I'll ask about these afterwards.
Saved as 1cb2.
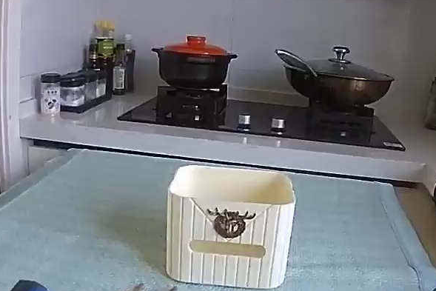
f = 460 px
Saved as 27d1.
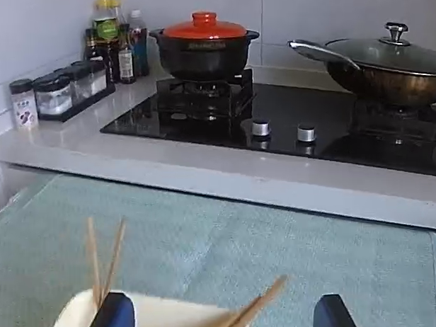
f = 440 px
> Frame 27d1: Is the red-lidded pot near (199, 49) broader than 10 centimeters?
yes
